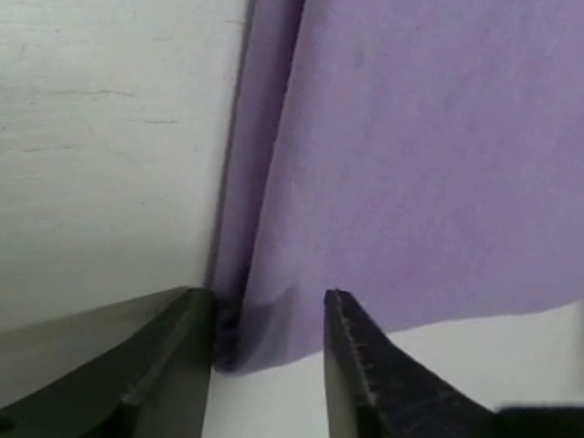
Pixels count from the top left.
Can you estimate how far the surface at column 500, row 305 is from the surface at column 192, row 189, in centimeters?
14.8

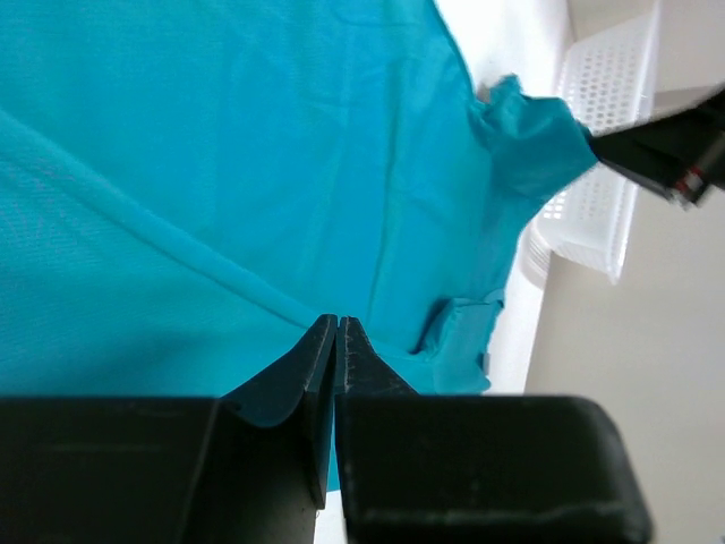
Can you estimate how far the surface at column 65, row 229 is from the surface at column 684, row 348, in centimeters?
82.9

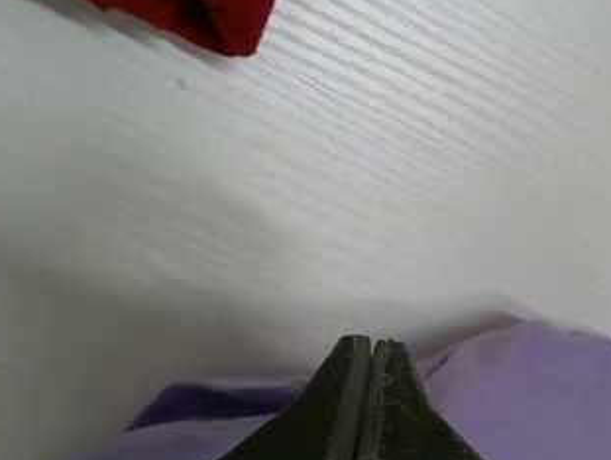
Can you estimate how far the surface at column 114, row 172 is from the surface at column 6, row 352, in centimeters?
5.0

